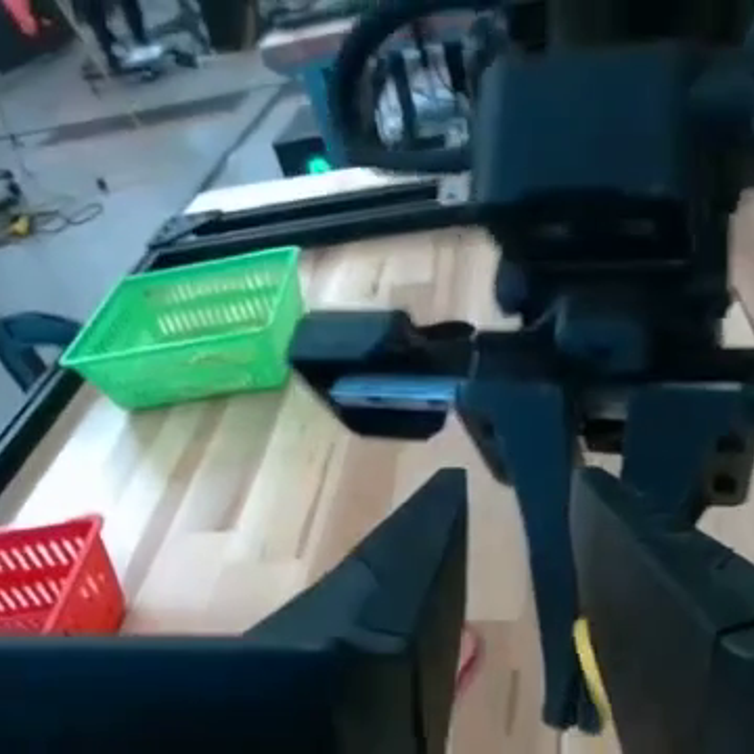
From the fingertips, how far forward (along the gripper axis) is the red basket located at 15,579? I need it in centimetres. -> Roughly 19.4cm.
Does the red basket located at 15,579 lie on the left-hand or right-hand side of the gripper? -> For the red basket located at 15,579, it's left.
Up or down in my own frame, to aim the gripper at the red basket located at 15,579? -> The gripper should go down.
